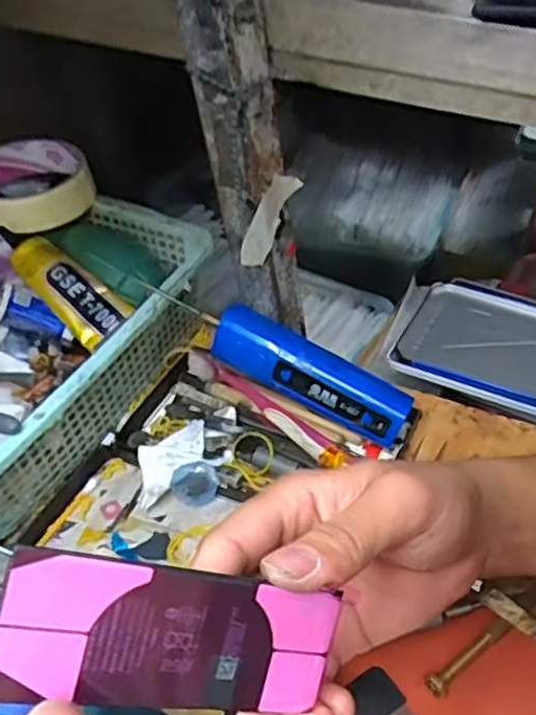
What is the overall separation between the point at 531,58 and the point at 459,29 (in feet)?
0.115

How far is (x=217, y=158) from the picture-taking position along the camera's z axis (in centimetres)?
39.5

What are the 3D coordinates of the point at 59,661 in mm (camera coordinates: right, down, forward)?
(-58, 86, 181)

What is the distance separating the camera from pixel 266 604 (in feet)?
0.667

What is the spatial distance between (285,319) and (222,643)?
0.905 ft

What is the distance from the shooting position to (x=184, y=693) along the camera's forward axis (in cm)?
19.3

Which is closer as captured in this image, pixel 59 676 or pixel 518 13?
pixel 59 676

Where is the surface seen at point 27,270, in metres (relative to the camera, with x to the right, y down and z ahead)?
(-0.150, -0.046, 0.491)

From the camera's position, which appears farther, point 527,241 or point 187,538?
point 527,241

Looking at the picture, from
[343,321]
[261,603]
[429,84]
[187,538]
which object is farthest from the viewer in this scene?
[343,321]

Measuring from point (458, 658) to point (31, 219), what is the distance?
1.374ft

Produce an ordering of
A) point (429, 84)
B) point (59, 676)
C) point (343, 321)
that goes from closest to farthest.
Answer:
point (59, 676), point (429, 84), point (343, 321)

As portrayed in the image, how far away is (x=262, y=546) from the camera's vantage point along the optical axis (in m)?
0.231

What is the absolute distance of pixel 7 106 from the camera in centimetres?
84.3

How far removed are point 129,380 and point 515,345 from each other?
0.282 metres

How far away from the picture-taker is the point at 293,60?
37.3 cm

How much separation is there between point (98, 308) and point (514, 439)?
0.293 meters

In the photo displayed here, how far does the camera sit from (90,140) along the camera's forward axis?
33.81 inches

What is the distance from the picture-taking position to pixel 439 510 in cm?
23.5

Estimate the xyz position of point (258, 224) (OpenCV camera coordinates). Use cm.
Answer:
(-0.1, -6.7, 40.5)

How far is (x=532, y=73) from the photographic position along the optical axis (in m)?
0.312

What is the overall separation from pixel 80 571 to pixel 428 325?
38.8 cm

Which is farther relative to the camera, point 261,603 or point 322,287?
point 322,287
